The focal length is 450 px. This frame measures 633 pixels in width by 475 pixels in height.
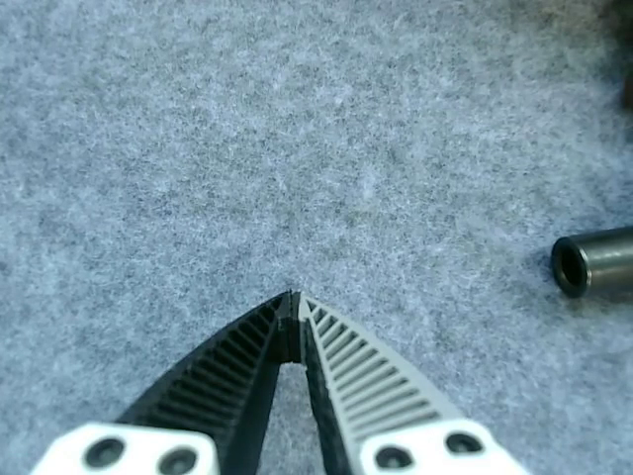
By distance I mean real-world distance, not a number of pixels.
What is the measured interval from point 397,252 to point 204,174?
0.06 m

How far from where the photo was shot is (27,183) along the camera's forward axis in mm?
134

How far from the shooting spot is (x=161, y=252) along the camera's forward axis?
0.14 metres

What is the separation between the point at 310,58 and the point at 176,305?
3.45 inches

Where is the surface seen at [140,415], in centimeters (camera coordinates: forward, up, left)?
(8.7, -3.6, 3.3)

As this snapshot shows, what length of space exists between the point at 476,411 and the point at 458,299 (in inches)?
1.35

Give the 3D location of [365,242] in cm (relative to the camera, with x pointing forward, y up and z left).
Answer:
(13.5, -0.3, -1.7)

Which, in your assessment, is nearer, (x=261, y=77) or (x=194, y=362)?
(x=194, y=362)

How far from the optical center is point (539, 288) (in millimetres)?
134

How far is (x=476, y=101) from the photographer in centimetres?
13.8

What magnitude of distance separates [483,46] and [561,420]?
115 mm

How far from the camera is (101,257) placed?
0.14 metres

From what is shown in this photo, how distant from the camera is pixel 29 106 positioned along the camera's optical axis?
135mm

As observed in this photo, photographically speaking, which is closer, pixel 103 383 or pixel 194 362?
pixel 194 362

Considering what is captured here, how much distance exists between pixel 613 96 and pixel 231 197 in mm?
121

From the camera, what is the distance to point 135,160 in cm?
13.5

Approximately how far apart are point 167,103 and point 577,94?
0.12 m

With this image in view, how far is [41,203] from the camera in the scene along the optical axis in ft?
0.44

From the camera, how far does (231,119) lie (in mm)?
136

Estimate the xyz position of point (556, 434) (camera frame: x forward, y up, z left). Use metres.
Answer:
(0.134, -0.061, -0.074)
